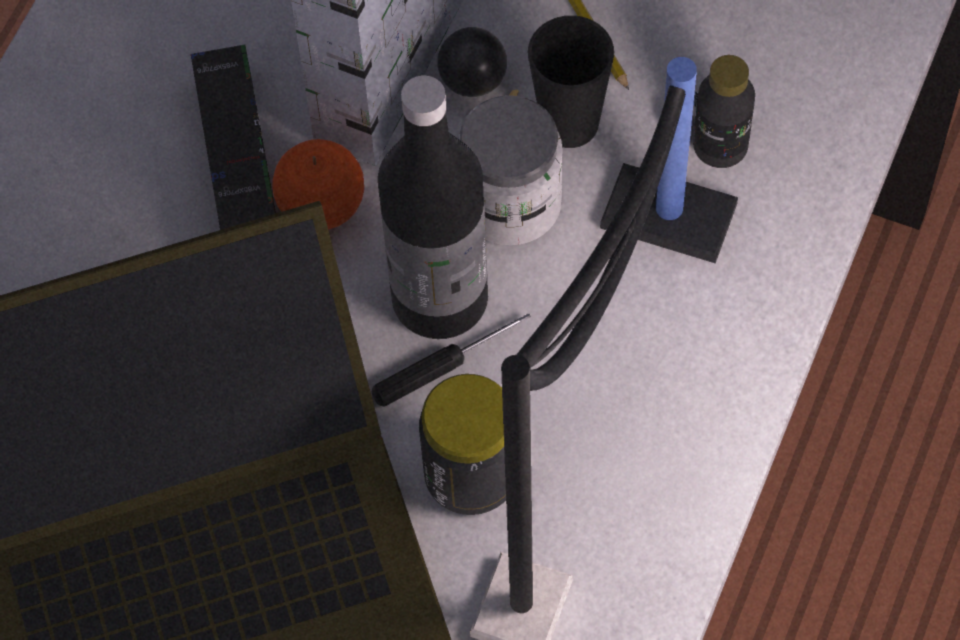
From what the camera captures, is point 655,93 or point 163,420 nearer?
point 163,420

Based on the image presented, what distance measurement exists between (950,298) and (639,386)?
831mm

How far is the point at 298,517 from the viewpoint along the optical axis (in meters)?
1.91

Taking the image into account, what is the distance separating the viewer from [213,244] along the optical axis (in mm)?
1831

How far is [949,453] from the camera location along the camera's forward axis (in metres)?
2.62

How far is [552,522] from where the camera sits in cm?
191.3

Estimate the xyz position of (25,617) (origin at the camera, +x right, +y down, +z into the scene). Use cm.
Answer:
(-33.5, 21.9, 187.6)

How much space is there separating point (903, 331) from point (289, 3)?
2.845 ft

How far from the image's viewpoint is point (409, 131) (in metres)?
1.76

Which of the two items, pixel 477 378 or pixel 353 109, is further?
pixel 353 109

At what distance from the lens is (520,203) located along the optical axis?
76.93 inches

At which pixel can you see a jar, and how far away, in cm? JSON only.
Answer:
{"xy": [516, 167], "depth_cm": 193.0}

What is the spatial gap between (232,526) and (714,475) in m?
0.36

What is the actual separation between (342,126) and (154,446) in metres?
0.31

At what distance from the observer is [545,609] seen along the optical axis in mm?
1867

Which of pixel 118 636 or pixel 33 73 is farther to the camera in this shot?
pixel 33 73

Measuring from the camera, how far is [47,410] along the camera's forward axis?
6.093 feet

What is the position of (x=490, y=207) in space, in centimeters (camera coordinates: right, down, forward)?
(0.8, -8.7, 196.4)
